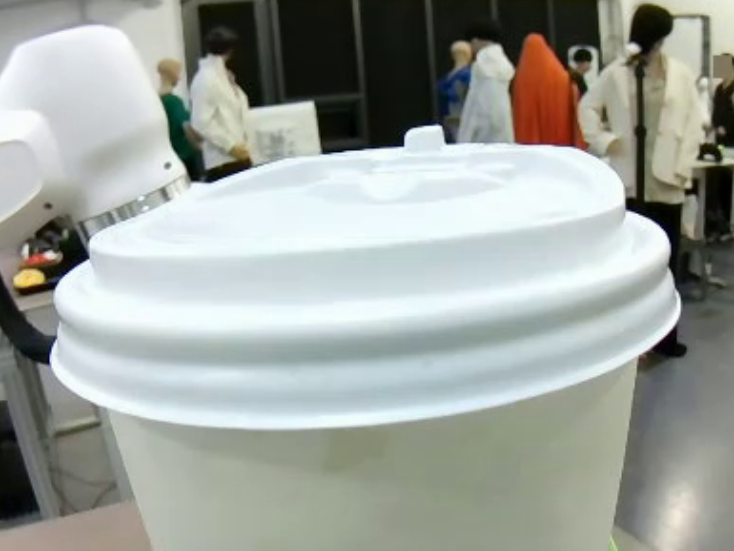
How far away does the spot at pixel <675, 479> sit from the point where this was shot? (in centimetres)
228.9cm.
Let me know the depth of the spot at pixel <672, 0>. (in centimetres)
613.8cm.
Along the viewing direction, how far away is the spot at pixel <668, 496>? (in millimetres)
2197mm.
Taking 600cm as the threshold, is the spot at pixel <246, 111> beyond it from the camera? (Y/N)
N.
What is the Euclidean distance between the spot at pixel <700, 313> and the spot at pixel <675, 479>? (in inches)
74.6in.
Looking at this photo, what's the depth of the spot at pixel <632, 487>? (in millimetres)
2288mm.
